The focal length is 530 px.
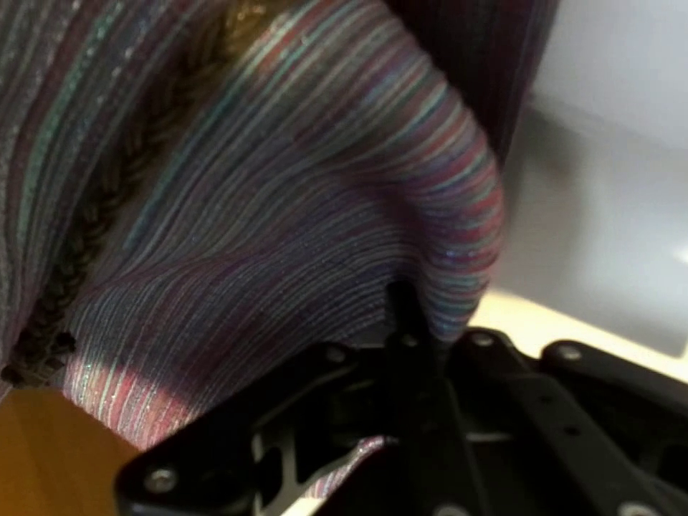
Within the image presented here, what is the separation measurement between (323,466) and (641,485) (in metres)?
0.064

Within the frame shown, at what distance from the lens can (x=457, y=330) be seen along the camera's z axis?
136 millimetres

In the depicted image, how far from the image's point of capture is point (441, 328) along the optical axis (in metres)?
0.139

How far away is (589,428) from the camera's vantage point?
0.298 feet

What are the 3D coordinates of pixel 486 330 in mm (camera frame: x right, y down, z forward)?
(35, 18, 133)

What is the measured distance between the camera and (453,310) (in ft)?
0.441

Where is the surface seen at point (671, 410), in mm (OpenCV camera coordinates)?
(63, 29, 104)

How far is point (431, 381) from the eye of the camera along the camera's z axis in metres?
0.104

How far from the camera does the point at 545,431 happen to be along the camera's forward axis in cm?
9.0

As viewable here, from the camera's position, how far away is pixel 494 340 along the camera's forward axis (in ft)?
0.426

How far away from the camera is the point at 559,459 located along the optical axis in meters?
0.083

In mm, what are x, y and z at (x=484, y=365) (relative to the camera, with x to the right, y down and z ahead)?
(31, 24, 118)

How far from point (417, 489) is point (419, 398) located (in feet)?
0.083

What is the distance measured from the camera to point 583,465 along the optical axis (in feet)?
0.263
